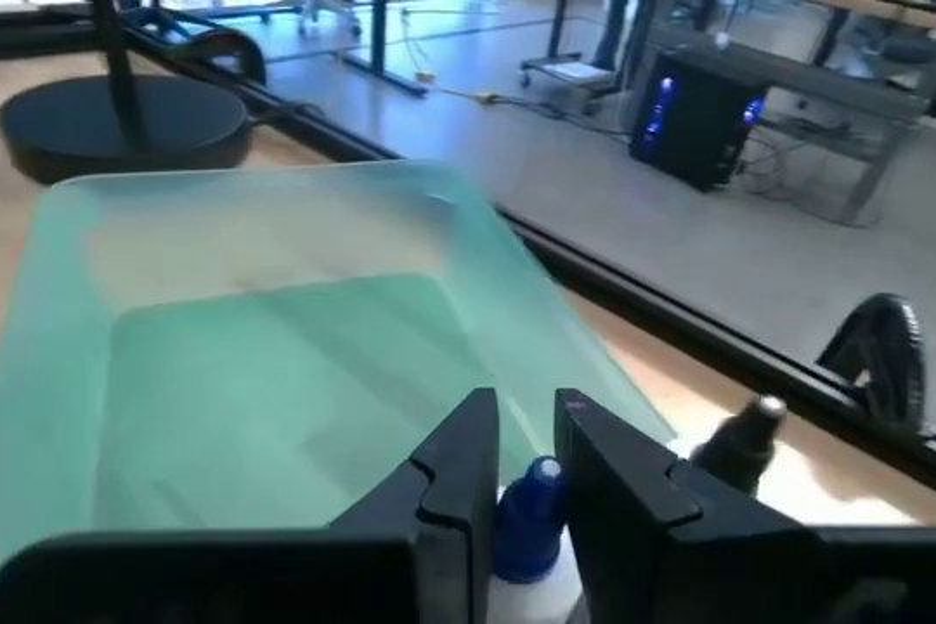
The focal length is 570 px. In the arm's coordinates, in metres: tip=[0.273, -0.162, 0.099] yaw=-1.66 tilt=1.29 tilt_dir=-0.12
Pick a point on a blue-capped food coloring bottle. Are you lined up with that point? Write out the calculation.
Blue-capped food coloring bottle: pixel (524, 496)
Spot straight below the gripper: below the picture
Offset right in the picture ≈ -0.003 m
Offset up in the picture ≈ -0.019 m (as if seen from straight overhead; perspective puts the point's pixel above the landing spot)
Picture right, in the arm's axes = (cos(yaw), sin(yaw)) = (cos(-1.66), sin(-1.66)) = (-0.089, -0.996)
Picture up, in the arm's axes = (-sin(yaw), cos(yaw)) = (0.996, -0.089)
Move = offset right × picture right + offset up × picture up = -0.003 × (-0.089, -0.996) + (-0.019) × (0.996, -0.089) = (-0.019, 0.005) m
New position = tip + move = (0.273, -0.162) + (-0.019, 0.005) = (0.254, -0.157) m
Length of the move = √((-0.019)² + 0.005²) = 0.01965 m
Lined up (within 0.02 m)? 0.01965 < 0.02, so yes
